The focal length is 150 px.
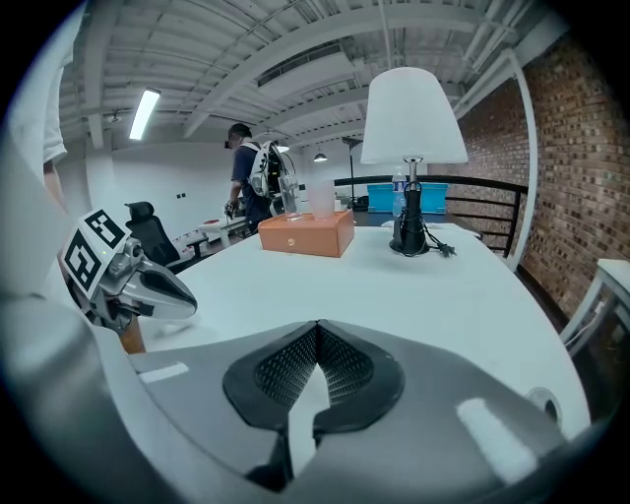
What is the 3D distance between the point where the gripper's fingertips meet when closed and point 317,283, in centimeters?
14.8

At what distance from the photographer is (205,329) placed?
0.565ft

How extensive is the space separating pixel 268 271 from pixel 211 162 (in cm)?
437.8

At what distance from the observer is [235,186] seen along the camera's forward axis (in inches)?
41.51

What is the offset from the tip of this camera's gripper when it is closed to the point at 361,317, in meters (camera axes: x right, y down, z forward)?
(0.065, 0.038, 0.069)

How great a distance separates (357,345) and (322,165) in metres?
5.752

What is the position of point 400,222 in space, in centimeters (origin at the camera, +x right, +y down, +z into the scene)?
(19.3, -5.5, 31.4)

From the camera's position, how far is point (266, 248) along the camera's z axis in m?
0.428

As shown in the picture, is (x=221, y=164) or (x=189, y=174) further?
(x=221, y=164)

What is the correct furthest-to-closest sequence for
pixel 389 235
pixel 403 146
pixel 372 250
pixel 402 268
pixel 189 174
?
pixel 189 174 → pixel 389 235 → pixel 372 250 → pixel 402 268 → pixel 403 146

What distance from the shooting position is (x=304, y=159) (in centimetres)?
508.4

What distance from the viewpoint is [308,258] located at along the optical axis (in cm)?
34.9

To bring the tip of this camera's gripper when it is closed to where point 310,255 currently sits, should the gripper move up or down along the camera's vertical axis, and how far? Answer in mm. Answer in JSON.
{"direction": "up", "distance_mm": 32}

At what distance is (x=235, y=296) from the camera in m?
0.242

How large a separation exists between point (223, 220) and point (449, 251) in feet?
5.355

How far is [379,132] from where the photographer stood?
206 mm

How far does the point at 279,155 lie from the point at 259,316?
4.214 feet

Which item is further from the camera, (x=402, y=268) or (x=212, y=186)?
(x=212, y=186)

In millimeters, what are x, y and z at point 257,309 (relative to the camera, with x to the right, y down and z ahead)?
(-90, 97, 209)

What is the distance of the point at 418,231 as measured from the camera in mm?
298

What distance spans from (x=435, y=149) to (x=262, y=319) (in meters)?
0.352

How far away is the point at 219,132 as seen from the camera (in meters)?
2.858

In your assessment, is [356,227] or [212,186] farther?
[212,186]

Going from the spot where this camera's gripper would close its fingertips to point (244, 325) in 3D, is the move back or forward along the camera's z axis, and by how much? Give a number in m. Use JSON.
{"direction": "forward", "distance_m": 0.074}

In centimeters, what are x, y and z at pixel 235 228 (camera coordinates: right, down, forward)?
(-77.7, -17.2, 132.5)

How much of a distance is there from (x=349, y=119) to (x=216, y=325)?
5.523 metres

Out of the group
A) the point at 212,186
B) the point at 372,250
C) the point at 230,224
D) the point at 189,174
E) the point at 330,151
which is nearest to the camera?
the point at 372,250
